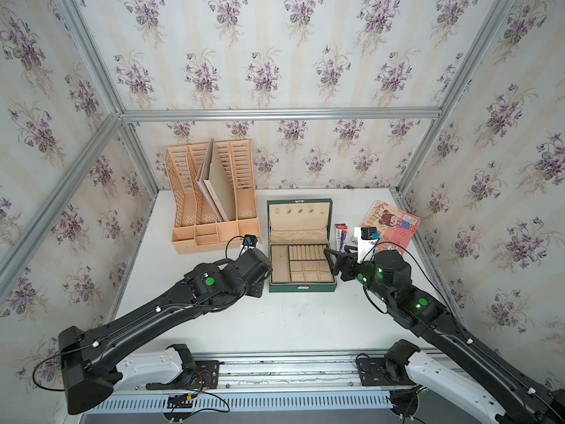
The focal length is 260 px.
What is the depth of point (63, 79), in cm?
72.4
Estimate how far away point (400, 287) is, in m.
0.538
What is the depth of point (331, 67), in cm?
88.0
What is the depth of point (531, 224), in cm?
68.9
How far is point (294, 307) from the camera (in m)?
0.881
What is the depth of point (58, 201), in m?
0.660
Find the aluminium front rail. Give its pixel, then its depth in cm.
(259, 372), 76.2 cm
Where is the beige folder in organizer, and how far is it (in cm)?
(216, 183), 101.1 cm
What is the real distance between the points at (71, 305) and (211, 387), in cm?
46.6
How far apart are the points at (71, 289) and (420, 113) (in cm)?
129.7
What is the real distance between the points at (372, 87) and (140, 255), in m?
1.083
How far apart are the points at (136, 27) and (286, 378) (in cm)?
112.1
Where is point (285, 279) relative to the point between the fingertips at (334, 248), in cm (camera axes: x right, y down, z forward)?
-13.2, 12.6, 15.2
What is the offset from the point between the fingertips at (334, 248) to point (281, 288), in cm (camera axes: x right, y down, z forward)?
-14.6, 15.6, 14.0
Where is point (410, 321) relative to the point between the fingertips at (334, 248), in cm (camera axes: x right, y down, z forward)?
9.7, 11.7, -22.3
